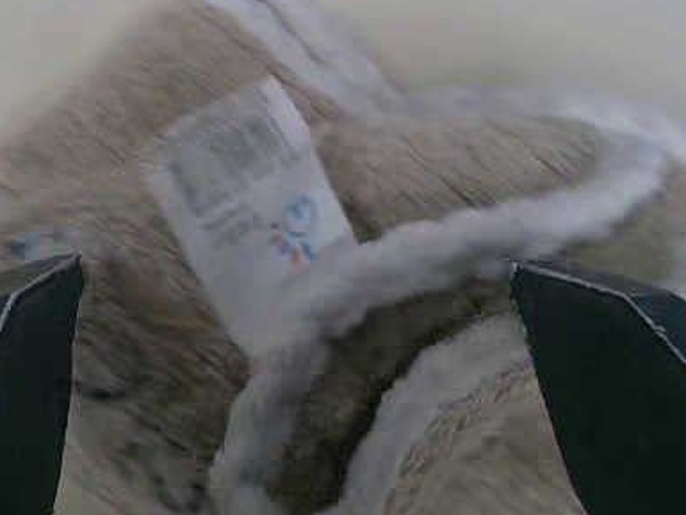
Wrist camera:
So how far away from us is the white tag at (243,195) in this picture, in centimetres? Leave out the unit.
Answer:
11.5
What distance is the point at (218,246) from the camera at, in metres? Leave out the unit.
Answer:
0.112
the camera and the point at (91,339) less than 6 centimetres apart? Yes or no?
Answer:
No
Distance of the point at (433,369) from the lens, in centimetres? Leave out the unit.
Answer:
10.3
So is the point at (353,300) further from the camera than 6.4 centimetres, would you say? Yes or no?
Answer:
Yes
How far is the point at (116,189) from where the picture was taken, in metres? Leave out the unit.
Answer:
0.119
